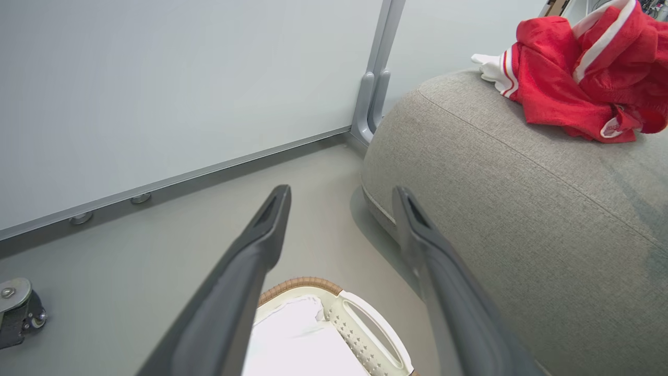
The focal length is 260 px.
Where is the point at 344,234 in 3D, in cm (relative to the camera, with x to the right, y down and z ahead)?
(2.1, 12.6, 56.8)

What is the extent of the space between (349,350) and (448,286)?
34.6 cm

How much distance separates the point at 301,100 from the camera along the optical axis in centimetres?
58.9

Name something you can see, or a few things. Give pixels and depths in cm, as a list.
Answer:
- basket (365, 329): 31.1 cm
- seat (496, 183): 31.7 cm
- grey post (373, 94): 73.8 cm
- grey baseboard (209, 172): 55.0 cm

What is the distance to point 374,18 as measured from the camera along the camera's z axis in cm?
57.5

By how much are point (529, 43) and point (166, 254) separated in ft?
2.19

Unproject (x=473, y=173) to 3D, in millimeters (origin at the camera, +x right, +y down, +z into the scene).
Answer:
(181, -6, 334)

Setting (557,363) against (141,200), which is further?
(141,200)

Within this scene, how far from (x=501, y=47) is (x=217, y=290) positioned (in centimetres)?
136.4

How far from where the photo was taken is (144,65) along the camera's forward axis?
362 mm

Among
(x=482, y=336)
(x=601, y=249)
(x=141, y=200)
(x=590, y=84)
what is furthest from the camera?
(x=141, y=200)

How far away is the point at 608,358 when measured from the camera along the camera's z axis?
0.855 ft

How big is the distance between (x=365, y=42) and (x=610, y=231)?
0.56 metres

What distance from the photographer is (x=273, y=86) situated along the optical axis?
522mm

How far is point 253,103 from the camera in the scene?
51.6 centimetres

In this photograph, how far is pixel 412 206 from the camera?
93 millimetres

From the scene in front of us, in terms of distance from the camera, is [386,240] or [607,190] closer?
[607,190]

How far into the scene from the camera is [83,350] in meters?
0.34
